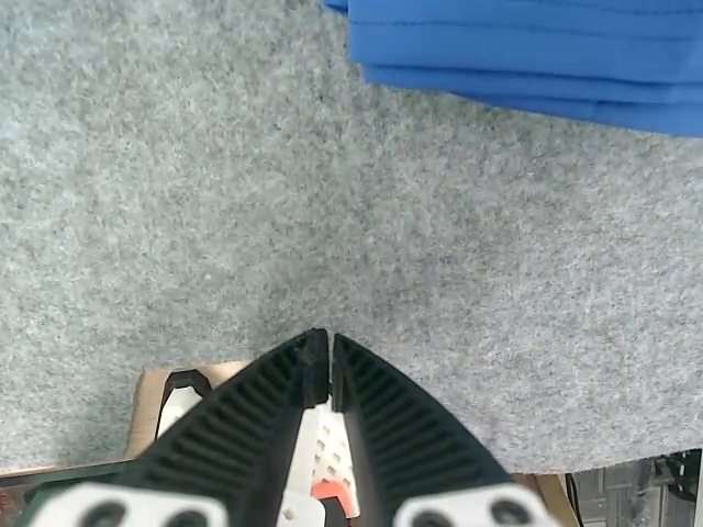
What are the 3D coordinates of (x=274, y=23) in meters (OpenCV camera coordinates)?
(-0.030, -0.083, 0.171)

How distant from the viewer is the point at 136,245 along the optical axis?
207 millimetres

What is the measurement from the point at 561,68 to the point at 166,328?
7.32 inches

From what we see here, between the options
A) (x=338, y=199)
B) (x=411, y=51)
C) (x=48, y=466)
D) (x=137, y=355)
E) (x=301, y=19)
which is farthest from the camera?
(x=48, y=466)

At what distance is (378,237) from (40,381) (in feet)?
0.595

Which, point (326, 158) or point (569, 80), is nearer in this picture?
point (569, 80)

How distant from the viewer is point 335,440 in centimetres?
23.4

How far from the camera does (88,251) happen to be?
0.210 meters

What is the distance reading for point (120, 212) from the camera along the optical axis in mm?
202

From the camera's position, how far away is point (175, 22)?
17.1 centimetres

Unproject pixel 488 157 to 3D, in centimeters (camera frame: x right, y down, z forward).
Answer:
(4.8, -4.1, 18.8)

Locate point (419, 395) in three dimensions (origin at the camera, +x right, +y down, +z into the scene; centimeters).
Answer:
(1.2, 2.8, 10.5)

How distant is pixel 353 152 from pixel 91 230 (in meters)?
0.114

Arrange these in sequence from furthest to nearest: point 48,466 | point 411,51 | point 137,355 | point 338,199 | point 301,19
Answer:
1. point 48,466
2. point 137,355
3. point 338,199
4. point 301,19
5. point 411,51

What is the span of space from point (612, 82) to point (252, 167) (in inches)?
4.91

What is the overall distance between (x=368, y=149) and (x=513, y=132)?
0.178ft

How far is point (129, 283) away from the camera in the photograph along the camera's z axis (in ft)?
0.706

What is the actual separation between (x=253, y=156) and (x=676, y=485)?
64.12 inches

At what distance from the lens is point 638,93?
13.9cm

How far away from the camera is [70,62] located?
0.584 feet

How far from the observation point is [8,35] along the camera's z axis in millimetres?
174

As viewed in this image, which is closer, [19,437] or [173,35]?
[173,35]

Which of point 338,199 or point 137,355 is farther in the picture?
point 137,355
